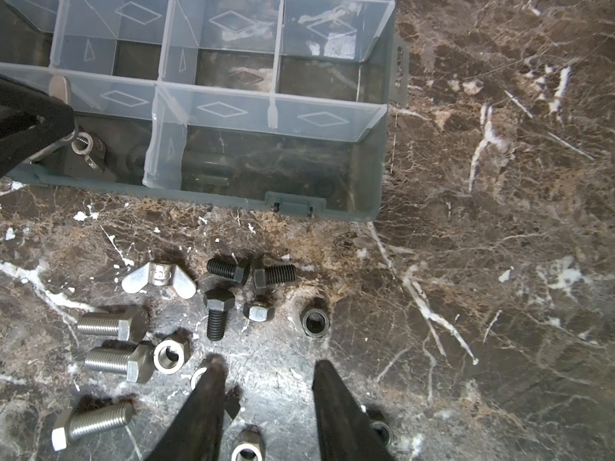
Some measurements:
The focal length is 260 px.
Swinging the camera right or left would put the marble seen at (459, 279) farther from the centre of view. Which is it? left
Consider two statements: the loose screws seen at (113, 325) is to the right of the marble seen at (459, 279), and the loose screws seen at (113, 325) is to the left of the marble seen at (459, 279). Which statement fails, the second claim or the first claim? the first claim
